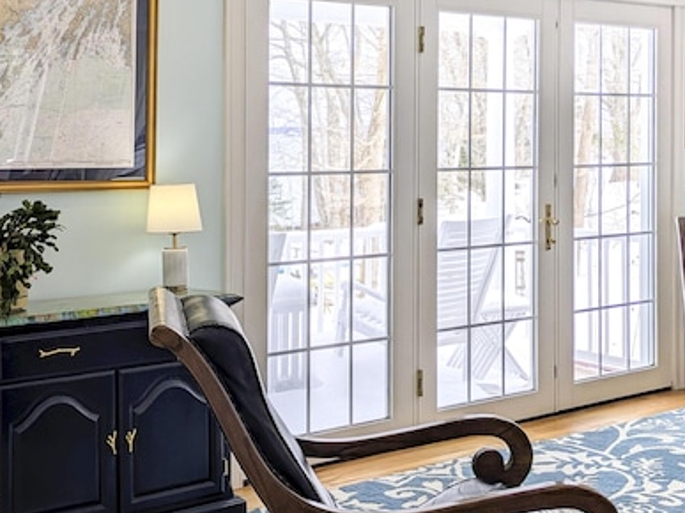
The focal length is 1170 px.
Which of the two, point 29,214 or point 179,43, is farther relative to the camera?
point 179,43

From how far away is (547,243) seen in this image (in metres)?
5.71

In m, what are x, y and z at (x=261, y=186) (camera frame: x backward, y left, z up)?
(-4.65, 0.32, 0.28)

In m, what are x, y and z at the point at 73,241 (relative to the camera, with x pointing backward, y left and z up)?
(-4.14, 0.95, 0.05)

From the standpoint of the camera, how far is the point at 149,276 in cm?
436

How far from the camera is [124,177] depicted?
425 centimetres

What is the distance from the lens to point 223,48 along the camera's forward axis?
4.49 metres

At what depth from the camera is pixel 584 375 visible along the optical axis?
235 inches

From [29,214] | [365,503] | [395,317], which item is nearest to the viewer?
[29,214]

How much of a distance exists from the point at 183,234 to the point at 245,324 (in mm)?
461

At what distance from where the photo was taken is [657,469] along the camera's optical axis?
4750 millimetres

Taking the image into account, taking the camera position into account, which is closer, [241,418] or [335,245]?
[241,418]

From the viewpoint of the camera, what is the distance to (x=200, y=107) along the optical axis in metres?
4.46

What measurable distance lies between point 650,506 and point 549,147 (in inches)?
79.3

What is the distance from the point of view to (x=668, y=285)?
631cm

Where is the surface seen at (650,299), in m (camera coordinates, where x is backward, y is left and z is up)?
(-6.28, -1.65, -0.23)

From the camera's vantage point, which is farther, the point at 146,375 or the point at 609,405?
the point at 609,405

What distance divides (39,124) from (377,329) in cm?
178

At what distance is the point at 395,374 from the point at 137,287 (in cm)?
135

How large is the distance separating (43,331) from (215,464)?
77 centimetres

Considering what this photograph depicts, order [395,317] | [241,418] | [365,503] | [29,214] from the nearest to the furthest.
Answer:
[241,418]
[29,214]
[365,503]
[395,317]

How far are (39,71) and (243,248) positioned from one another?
3.52 feet

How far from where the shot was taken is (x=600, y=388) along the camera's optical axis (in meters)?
6.02
